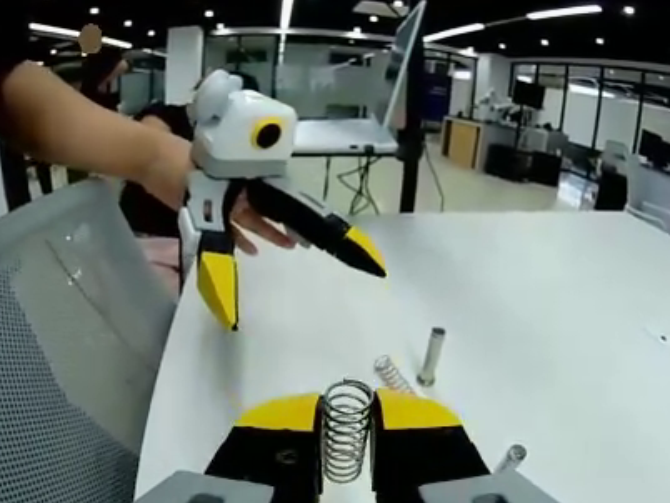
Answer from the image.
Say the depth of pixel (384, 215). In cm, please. About 69.9 cm
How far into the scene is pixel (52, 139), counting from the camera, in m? About 0.231 m
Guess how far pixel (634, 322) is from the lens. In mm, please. About 358 mm
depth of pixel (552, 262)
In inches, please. About 20.8 in
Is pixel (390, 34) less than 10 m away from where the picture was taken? Yes
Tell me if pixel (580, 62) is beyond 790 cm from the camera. No
